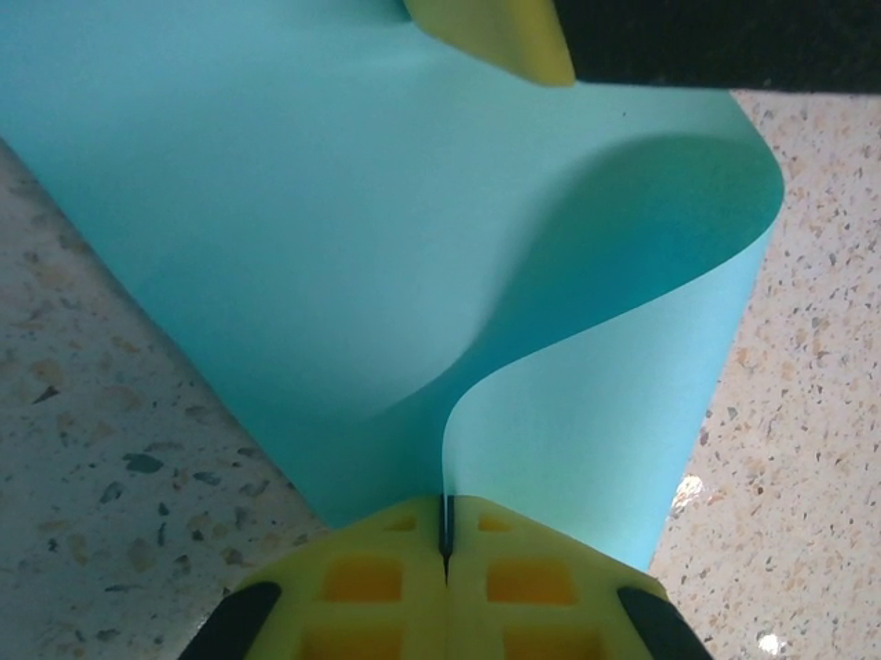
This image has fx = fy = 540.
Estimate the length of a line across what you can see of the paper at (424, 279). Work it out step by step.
Real size ≈ 12.9 cm
Edge pixels: (35, 171), (722, 363)
Size in the image = √((722 - 35)² + (363 - 171)²) = 713 px
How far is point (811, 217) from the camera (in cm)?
12.6
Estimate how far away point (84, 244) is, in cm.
7.2
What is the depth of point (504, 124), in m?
0.09
